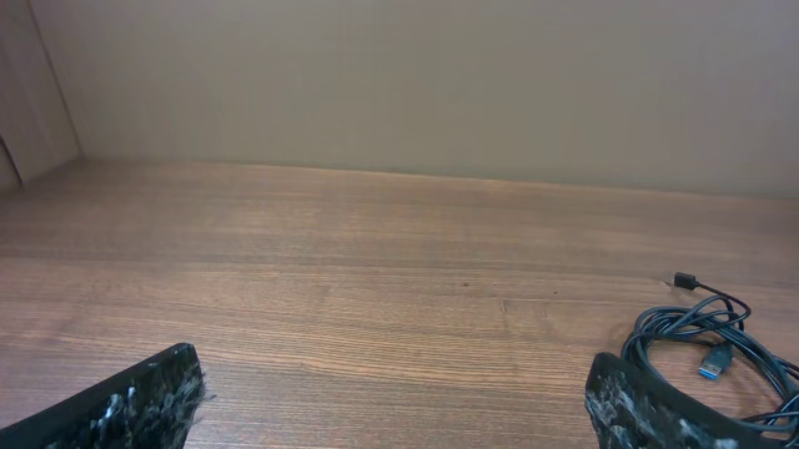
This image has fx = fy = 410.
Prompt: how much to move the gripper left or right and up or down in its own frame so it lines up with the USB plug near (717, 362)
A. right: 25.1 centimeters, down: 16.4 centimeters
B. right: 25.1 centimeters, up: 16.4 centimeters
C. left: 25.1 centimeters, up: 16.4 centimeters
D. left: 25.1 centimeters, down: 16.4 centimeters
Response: A

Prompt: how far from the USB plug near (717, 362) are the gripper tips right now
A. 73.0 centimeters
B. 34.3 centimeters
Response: B

